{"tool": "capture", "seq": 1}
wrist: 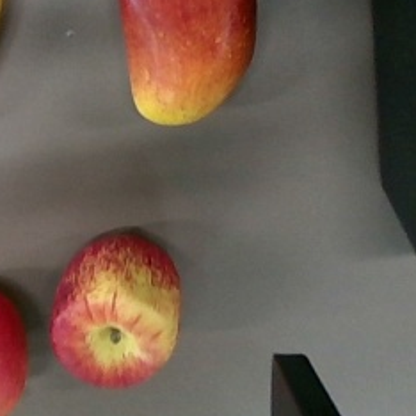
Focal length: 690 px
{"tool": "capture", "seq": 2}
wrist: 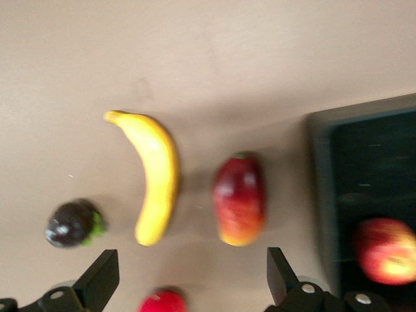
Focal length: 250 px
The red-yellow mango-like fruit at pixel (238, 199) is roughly 6cm across.
